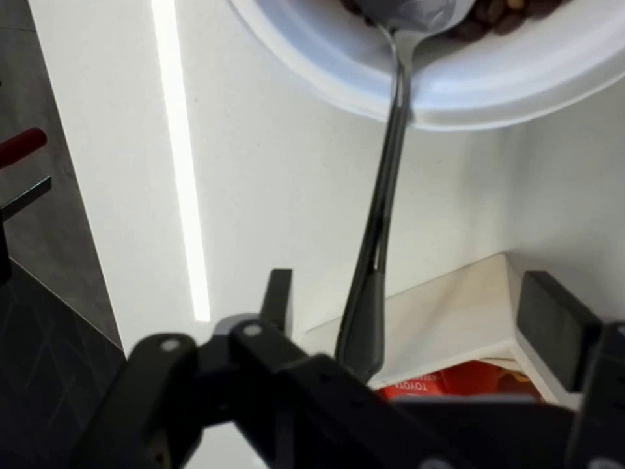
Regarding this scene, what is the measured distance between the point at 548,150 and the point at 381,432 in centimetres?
17.1

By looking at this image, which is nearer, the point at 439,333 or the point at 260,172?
the point at 439,333

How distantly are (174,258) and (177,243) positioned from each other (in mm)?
13

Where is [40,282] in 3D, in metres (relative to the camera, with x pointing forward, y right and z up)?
(1.784, -1.012, -0.178)

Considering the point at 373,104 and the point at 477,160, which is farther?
the point at 477,160

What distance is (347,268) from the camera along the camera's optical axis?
26.6cm

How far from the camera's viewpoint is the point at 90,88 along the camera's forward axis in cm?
24.7

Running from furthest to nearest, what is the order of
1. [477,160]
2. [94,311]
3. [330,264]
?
1. [94,311]
2. [330,264]
3. [477,160]

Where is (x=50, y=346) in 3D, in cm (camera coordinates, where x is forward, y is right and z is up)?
(200.9, -109.7, -46.8)

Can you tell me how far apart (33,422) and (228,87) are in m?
2.775

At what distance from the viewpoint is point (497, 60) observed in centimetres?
16.5

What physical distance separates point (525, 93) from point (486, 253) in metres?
0.099

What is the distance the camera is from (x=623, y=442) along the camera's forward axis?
74 mm

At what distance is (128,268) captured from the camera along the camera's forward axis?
31.1 centimetres

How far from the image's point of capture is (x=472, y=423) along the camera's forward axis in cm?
8.9

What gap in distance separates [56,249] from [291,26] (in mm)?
1736

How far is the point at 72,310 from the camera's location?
6.019ft

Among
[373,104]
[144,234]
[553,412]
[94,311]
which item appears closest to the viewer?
[553,412]

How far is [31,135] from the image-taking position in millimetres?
536

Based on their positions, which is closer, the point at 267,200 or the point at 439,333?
the point at 439,333

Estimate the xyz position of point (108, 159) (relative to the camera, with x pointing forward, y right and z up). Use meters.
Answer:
(0.268, -0.114, 0.042)

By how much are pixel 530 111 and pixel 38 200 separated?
1.678 metres

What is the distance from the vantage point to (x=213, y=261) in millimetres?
288
